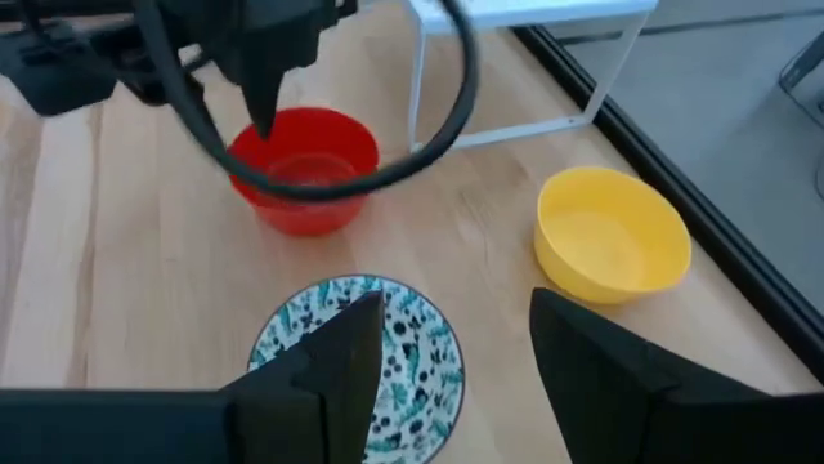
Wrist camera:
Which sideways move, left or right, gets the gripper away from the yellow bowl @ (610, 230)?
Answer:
left
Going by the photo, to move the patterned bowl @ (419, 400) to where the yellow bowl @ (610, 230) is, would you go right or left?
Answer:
right
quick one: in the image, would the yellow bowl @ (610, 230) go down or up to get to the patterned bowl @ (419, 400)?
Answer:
down
